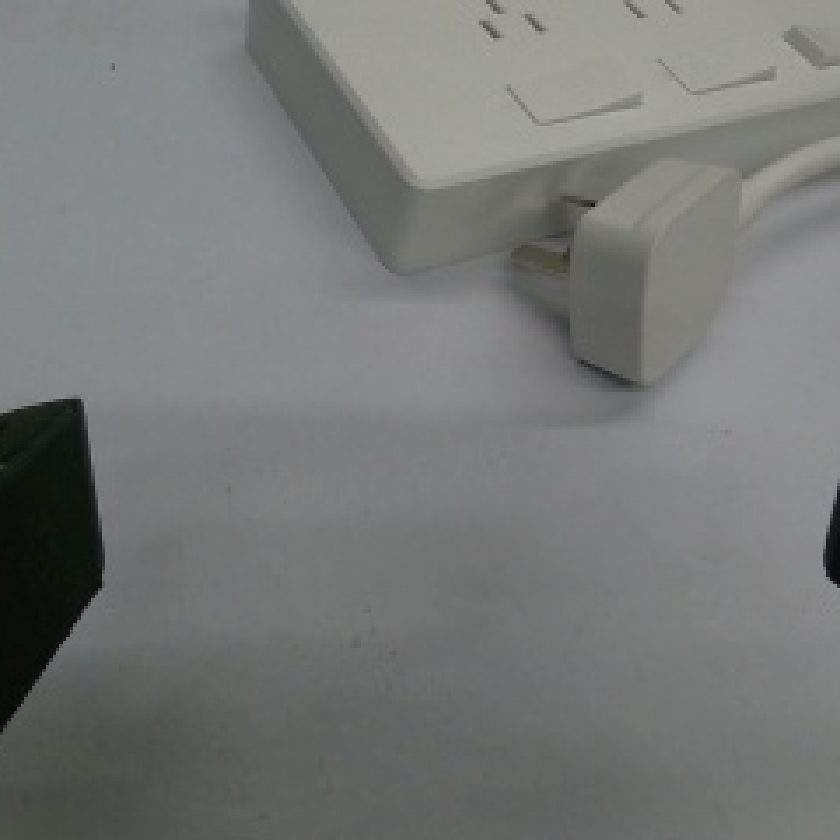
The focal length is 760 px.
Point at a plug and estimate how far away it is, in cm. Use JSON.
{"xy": [645, 264], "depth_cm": 13.1}
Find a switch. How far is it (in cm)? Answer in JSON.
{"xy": [586, 92], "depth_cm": 16.7}
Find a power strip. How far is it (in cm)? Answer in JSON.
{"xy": [481, 110], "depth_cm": 15.9}
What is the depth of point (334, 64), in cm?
16.0
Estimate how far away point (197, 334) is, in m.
0.146
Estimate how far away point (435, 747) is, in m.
0.114
